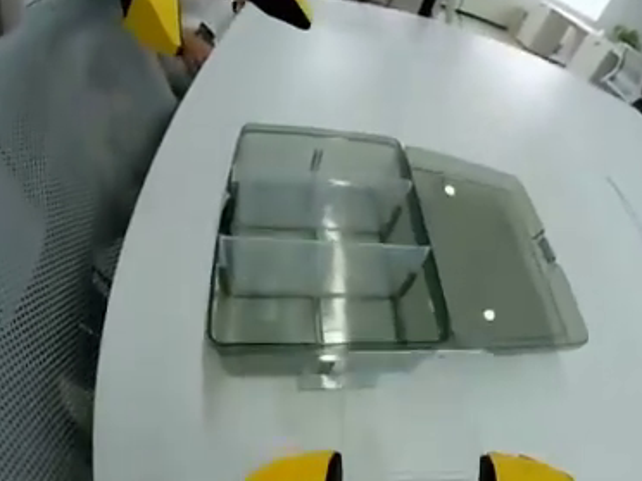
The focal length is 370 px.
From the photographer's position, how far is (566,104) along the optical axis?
22.03 inches

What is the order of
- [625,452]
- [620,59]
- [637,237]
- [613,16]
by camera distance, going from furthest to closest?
1. [613,16]
2. [620,59]
3. [637,237]
4. [625,452]

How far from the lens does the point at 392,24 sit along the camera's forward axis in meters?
0.606

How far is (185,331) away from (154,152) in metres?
0.198

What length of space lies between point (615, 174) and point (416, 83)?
0.337 m

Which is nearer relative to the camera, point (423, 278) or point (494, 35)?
point (423, 278)

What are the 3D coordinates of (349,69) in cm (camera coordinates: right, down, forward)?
(2.5, -21.8, 43.1)

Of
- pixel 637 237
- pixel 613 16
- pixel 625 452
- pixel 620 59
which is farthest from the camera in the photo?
pixel 613 16

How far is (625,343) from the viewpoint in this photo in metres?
0.226

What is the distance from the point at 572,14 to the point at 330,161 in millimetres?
5429

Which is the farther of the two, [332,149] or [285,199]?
[332,149]

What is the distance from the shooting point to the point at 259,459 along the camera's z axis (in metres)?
0.158

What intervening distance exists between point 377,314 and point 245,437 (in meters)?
0.106

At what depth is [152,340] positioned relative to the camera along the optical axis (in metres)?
0.191

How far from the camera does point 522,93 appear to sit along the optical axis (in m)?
0.517

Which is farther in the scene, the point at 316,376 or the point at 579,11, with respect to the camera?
the point at 579,11

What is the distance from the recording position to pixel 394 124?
36.0 centimetres

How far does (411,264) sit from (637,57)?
3.670 metres

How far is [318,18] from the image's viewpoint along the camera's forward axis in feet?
1.846

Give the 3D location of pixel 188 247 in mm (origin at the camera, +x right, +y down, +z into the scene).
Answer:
(-89, 2, 234)

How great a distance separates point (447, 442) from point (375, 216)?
0.153 meters

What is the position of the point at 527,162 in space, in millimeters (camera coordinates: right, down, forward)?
(232, -98, 369)

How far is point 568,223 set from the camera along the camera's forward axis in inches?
12.38
